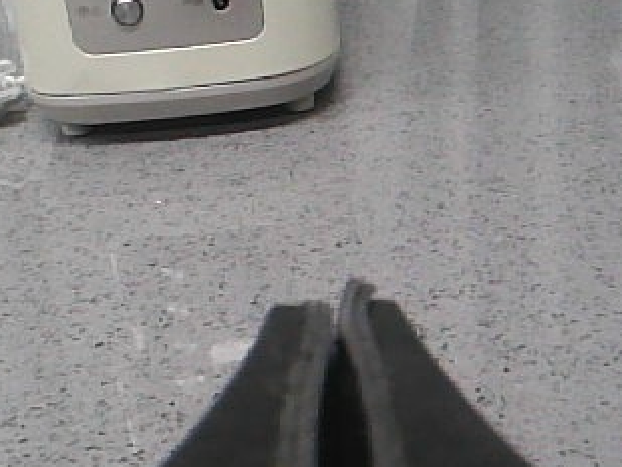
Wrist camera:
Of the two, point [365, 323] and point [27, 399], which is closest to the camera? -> point [365, 323]
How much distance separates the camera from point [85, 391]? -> 11.1 inches
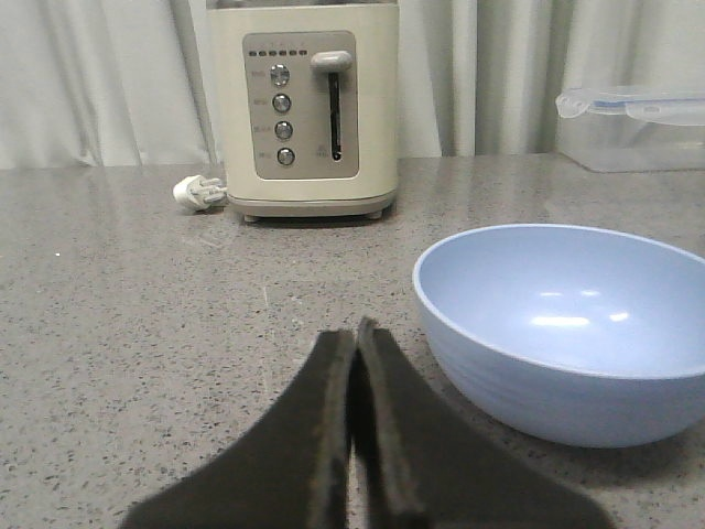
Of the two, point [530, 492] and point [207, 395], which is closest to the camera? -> point [530, 492]
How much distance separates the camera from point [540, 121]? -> 27.6 inches
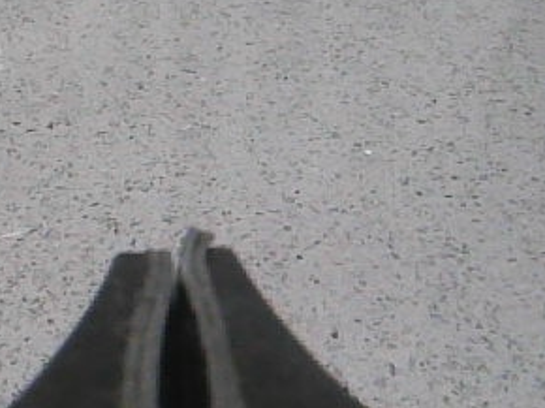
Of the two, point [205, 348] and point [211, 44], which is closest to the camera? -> point [205, 348]
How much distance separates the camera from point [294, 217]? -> 13.2 inches
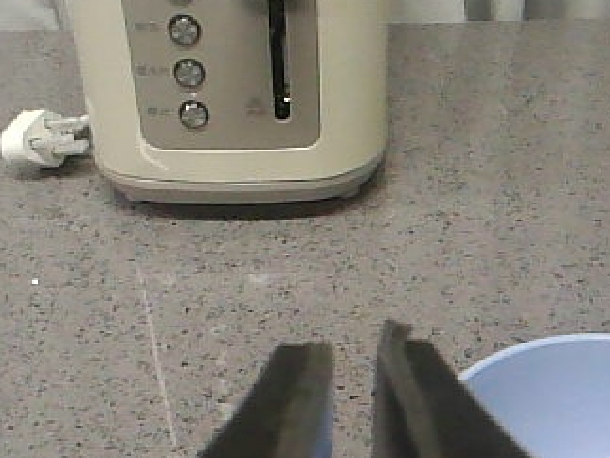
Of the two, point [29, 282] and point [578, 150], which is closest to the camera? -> point [29, 282]
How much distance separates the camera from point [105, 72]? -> 16.6 inches
